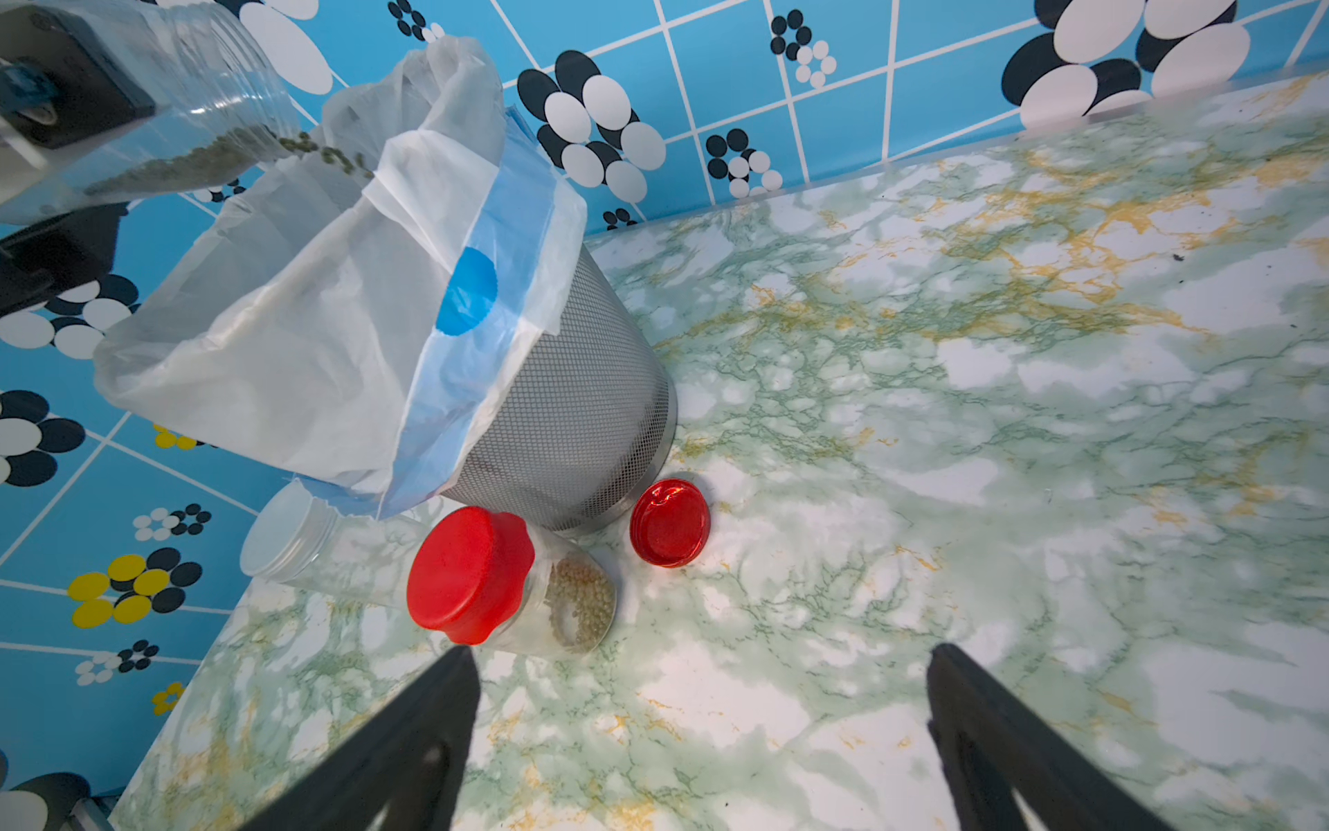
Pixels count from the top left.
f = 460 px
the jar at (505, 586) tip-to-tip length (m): 0.137
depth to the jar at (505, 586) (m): 0.263
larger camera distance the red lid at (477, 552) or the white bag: red lid
